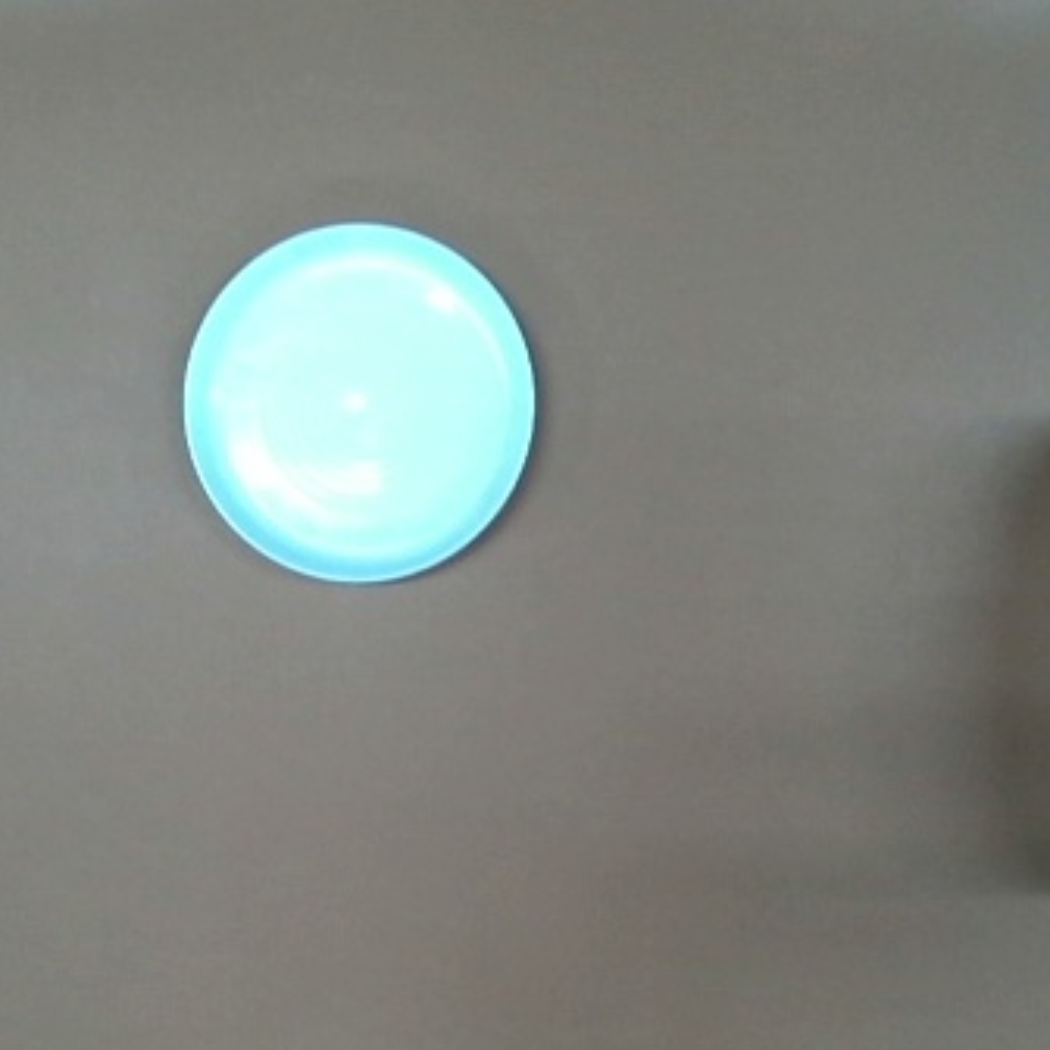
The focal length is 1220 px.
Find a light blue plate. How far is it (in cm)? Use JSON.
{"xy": [360, 395], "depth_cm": 64.6}
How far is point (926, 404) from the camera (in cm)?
64.0
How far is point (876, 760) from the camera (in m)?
0.658
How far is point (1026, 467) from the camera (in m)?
0.640
